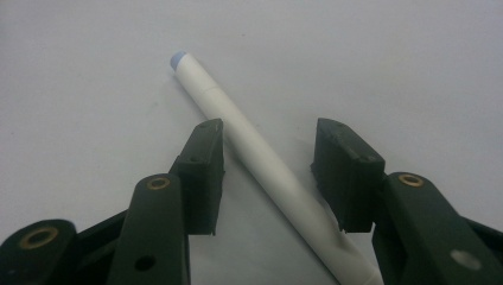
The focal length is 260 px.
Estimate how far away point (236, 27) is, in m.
0.144
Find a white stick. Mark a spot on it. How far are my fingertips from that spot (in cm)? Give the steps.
Where the fingertips would meet: at (271, 157), depth ≈ 11.2 cm
White stick: at (351, 268), depth ≈ 7.8 cm
Ahead = object depth - fingertip depth = 7.8 - 11.2 = -3.4 cm
Right of the fingertips ≈ 2.2 cm
Down from the fingertips ≈ 3.2 cm
Distance = sqrt(ahead^2 + right^2 + down^2) = sqrt((-3.4)^2 + 2.2^2 + 3.2^2) = 5.2 cm
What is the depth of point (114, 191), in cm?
10.4
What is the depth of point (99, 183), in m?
0.105
